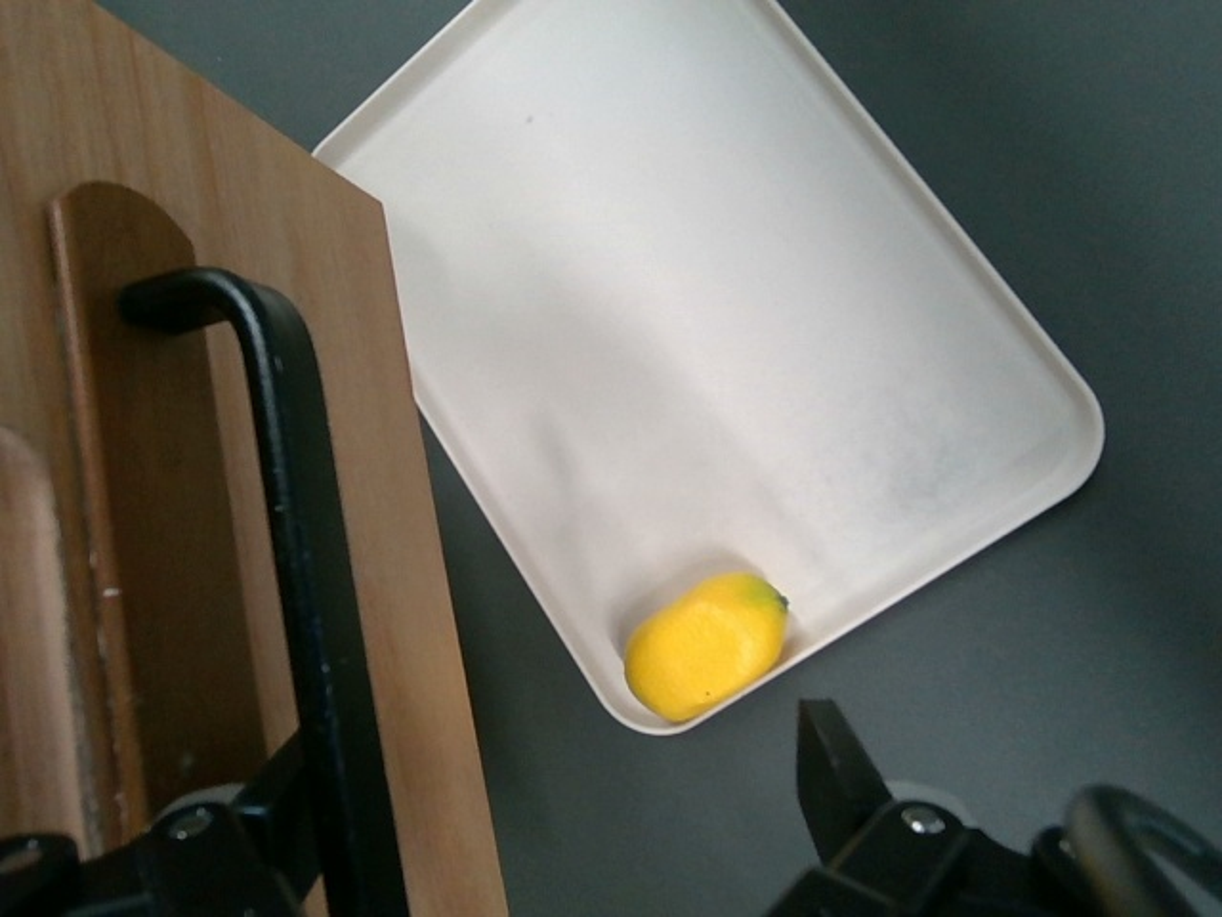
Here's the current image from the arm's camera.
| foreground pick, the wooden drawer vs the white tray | the wooden drawer |
